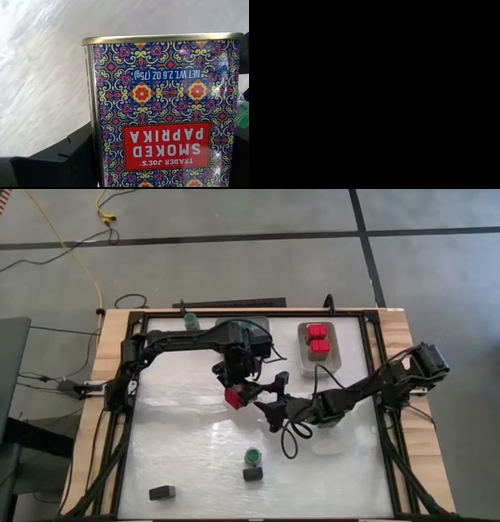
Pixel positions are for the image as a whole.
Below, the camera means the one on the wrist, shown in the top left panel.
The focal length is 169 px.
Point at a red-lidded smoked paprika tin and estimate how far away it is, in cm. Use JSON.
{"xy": [163, 104], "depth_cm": 7.6}
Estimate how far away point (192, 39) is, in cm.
7.1
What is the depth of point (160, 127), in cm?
7.8
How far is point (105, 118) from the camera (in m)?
0.076
